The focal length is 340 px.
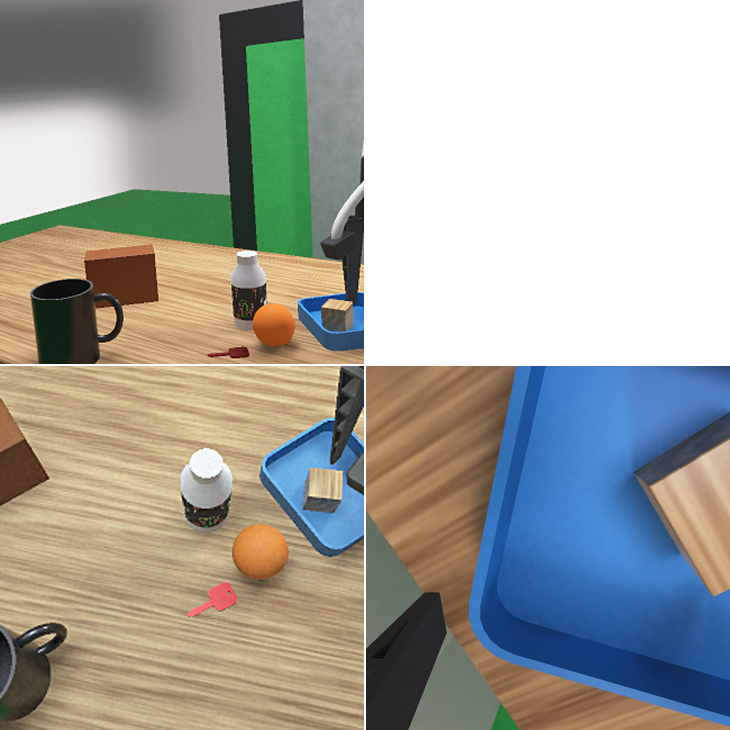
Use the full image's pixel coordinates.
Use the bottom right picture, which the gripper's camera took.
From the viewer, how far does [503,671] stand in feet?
0.490

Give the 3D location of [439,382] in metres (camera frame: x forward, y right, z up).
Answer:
(0.116, -0.037, 0.056)

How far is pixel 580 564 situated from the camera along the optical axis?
12.6 centimetres

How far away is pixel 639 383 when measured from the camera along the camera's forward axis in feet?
0.346

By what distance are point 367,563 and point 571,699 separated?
45.1cm

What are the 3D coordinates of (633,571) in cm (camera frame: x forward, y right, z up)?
(12.5, 3.1, -0.9)

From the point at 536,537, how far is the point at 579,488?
24 millimetres

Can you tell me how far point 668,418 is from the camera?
10.8 centimetres

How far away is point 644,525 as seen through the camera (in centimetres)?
11.9

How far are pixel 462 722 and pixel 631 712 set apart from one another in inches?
18.16

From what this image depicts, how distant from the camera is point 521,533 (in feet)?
0.411

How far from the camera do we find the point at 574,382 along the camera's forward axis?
10.8 cm

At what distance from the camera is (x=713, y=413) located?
0.106 metres

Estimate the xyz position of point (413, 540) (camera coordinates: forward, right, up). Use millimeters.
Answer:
(135, -53, 3)

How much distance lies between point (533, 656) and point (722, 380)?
10.6cm

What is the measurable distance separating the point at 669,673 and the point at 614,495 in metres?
0.070

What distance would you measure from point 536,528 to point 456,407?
50mm

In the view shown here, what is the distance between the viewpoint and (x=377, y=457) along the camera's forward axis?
0.126 meters
